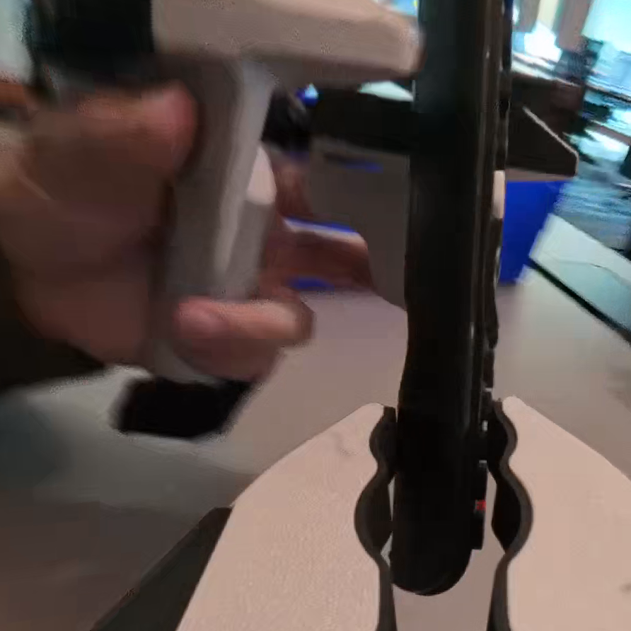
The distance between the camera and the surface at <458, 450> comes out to 12 cm.
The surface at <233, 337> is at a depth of 18 cm.
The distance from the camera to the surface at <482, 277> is 12 cm.
